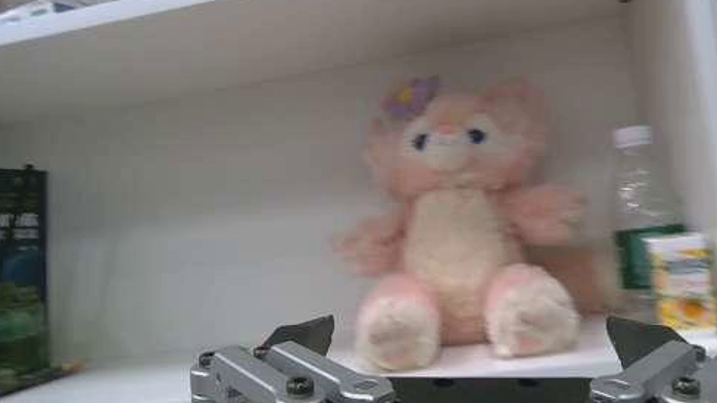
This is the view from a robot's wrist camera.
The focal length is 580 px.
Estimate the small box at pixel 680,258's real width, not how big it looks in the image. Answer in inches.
The physical width of the small box at pixel 680,258 comes out to 1.7 inches.
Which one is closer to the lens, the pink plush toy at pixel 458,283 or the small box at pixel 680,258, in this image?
Of the pink plush toy at pixel 458,283 and the small box at pixel 680,258, the camera is closer to the small box.
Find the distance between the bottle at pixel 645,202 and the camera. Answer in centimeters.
Looking through the camera, the bottle at pixel 645,202 is about 51.6 centimeters away.
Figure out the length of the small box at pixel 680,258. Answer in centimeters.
Physically, the small box at pixel 680,258 is about 7.4 centimeters in length.
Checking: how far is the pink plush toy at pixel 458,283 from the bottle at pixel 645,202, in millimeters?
A string stretched from the pink plush toy at pixel 458,283 to the bottle at pixel 645,202 would measure 183 millimeters.
